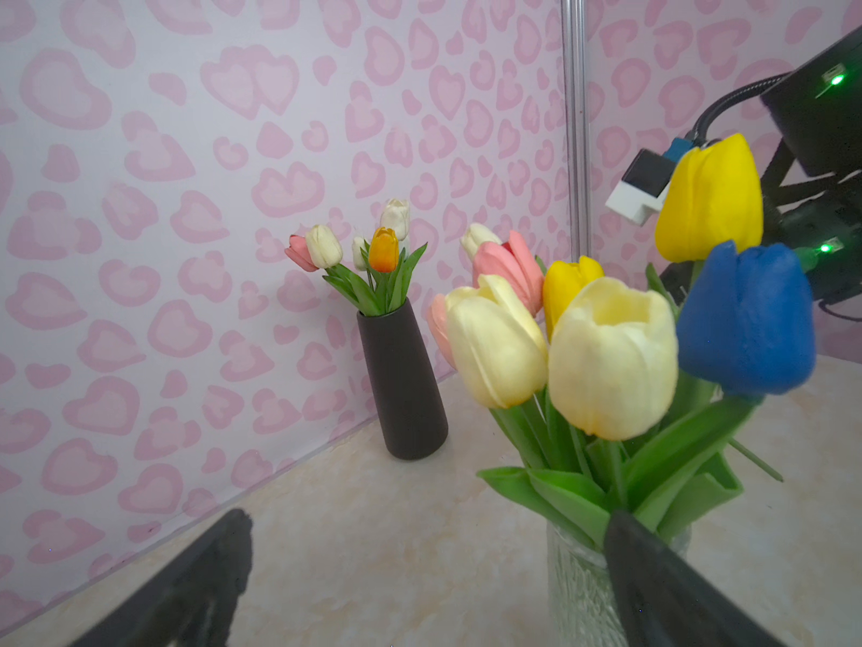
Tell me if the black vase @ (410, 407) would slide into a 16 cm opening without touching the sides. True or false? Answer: True.
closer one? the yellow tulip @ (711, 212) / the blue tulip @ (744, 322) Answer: The blue tulip.
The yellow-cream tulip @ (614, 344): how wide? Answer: About 3.4 cm.
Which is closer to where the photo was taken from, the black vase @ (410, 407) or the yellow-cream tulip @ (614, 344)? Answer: The yellow-cream tulip.
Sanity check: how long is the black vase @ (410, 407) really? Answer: About 20.5 cm.
